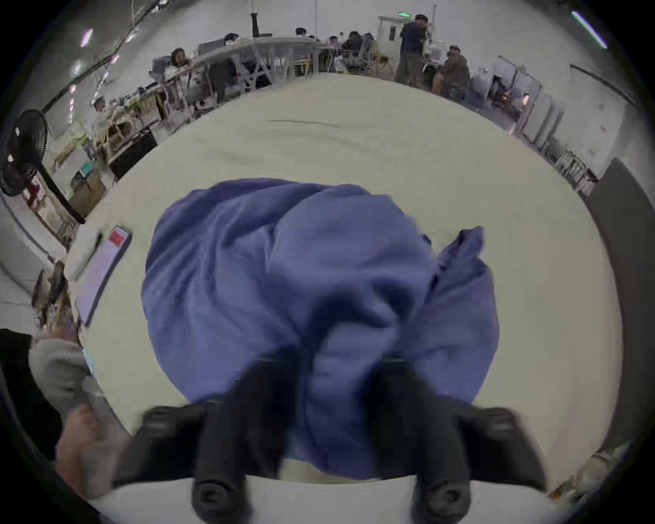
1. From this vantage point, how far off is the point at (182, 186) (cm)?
About 22.9 cm
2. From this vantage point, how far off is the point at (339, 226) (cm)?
About 16.4 cm
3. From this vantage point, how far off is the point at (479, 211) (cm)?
About 21.6 cm
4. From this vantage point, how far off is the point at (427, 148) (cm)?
About 29.2 cm
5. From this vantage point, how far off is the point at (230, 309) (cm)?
About 15.4 cm
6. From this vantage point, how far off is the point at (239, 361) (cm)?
About 14.3 cm
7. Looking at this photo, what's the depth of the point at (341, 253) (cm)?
About 15.8 cm
